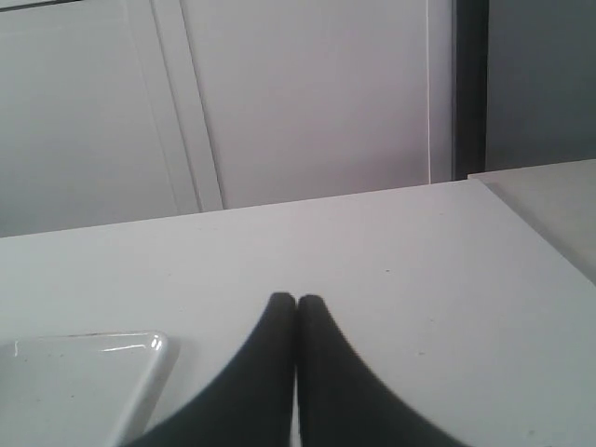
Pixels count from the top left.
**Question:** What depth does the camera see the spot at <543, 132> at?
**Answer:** approximately 81.1 cm

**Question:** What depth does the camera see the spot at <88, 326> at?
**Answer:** approximately 52.1 cm

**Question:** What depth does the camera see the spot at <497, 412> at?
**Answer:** approximately 32.6 cm

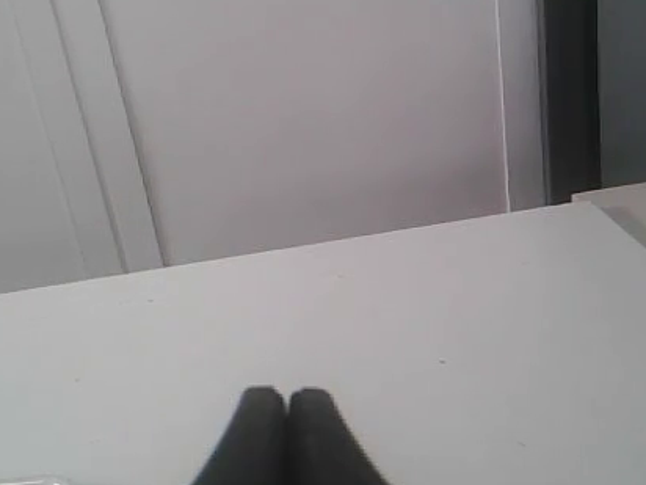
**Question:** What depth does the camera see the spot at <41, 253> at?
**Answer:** approximately 90.7 cm

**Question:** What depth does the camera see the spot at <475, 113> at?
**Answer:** approximately 84.7 cm

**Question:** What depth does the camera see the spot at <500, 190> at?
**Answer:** approximately 88.0 cm

